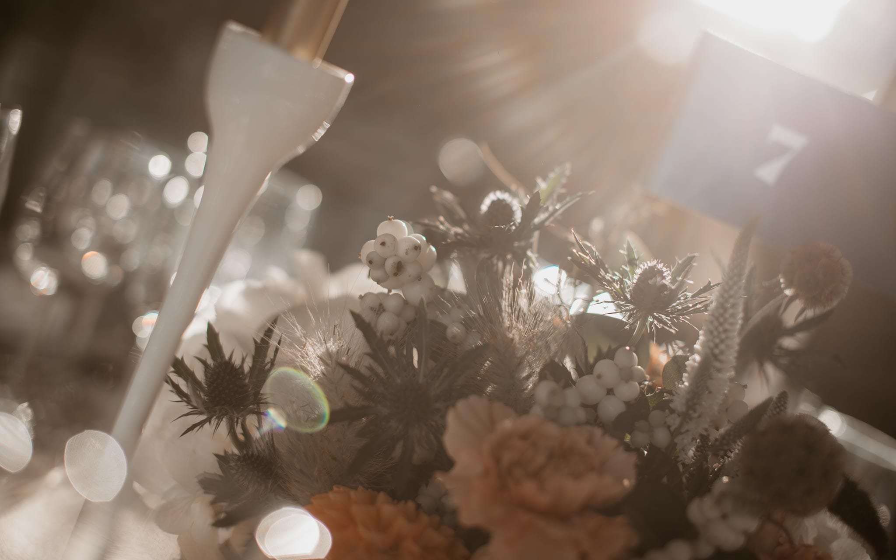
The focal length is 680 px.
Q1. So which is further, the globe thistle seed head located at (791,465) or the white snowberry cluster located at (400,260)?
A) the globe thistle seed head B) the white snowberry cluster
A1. B

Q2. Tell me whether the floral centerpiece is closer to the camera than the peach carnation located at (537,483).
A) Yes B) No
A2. B

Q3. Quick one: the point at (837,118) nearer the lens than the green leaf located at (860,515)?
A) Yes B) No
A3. B

